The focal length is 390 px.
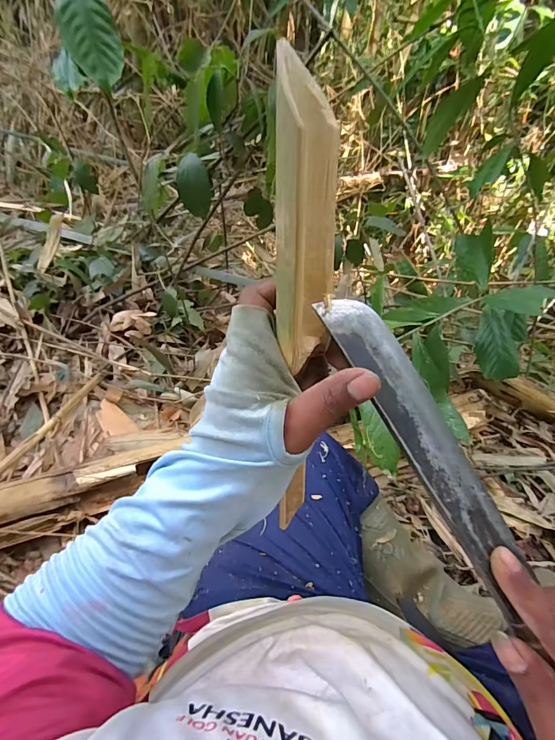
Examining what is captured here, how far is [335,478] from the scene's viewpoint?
22.75 inches

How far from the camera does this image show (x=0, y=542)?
0.568m

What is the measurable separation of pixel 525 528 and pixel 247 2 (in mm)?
2091

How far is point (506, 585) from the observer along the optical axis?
0.714 ft

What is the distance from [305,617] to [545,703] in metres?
0.164

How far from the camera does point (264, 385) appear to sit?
221 mm

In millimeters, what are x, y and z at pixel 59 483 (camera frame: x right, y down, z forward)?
(-333, 174, 601)

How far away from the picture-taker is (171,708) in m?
0.217

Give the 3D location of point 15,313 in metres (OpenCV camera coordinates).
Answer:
(-0.582, -0.125, 0.873)

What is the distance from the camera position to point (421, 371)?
61.7cm

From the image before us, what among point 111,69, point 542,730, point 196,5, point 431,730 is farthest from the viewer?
point 196,5

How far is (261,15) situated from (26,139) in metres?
1.190

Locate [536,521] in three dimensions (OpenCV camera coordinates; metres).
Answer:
(0.490, 0.286, 0.746)

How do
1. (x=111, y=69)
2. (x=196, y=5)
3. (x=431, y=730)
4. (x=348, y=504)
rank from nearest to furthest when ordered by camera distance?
(x=431, y=730) < (x=348, y=504) < (x=111, y=69) < (x=196, y=5)

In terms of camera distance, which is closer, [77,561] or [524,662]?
[524,662]

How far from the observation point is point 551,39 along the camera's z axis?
28.76 inches

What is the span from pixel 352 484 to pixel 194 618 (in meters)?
0.274

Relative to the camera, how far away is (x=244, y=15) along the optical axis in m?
1.639

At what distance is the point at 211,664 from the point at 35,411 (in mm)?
608

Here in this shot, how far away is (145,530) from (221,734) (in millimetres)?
112

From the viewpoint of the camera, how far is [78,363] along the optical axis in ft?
2.592

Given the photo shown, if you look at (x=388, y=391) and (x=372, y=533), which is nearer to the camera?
(x=388, y=391)

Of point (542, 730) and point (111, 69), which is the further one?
point (111, 69)
